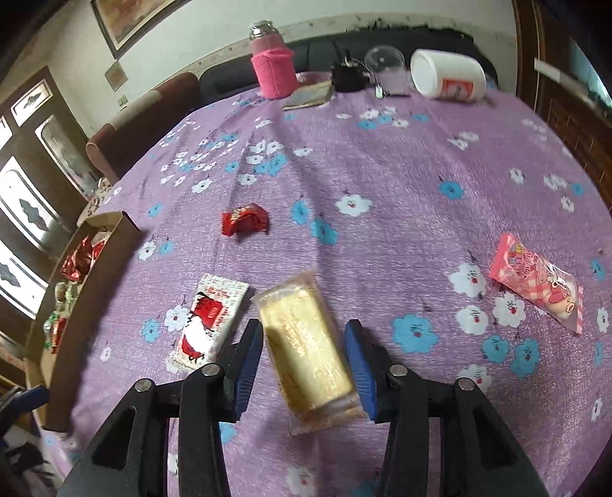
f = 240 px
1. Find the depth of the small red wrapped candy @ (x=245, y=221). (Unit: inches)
7.1
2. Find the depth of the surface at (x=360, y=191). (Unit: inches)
7.2
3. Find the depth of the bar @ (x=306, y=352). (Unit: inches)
4.5
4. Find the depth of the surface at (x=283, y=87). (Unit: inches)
14.5
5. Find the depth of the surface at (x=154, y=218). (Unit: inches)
9.9
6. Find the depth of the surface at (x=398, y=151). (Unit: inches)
7.9
